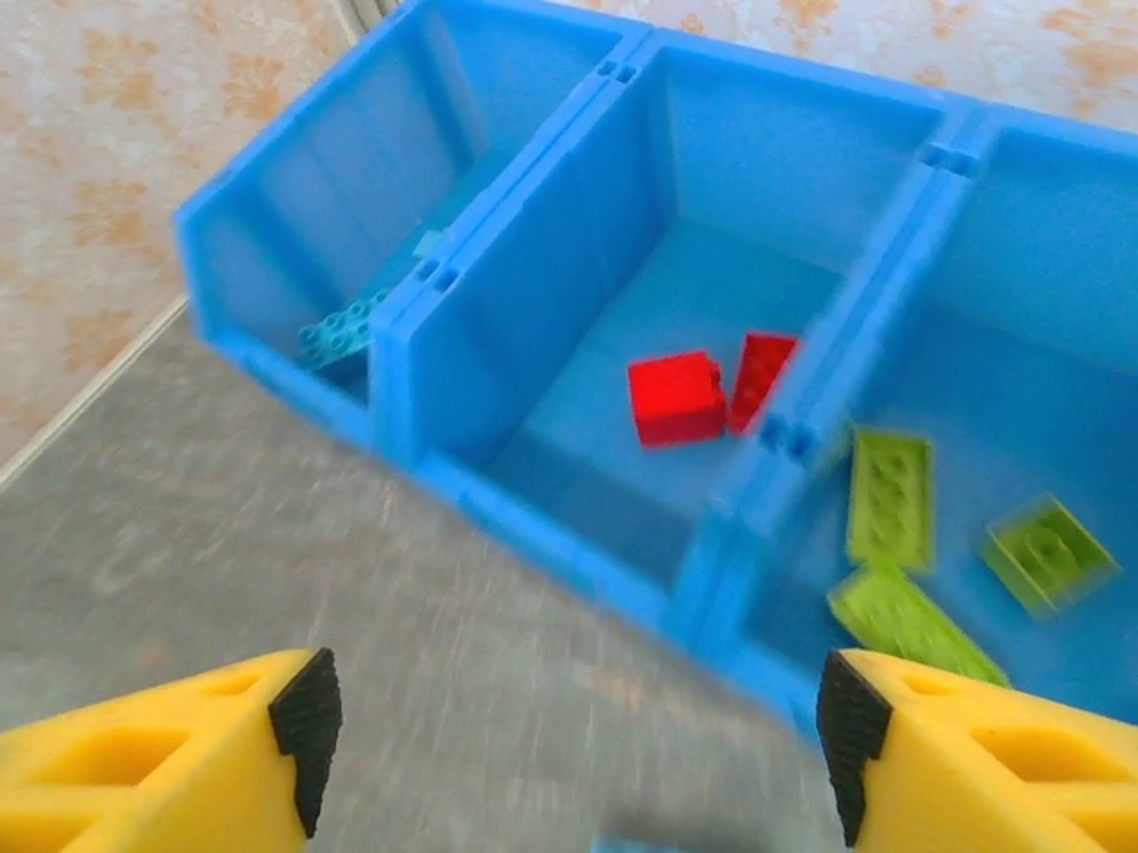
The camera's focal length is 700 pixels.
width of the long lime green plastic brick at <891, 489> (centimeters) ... 3
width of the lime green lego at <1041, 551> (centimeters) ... 4
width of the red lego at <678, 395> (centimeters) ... 4
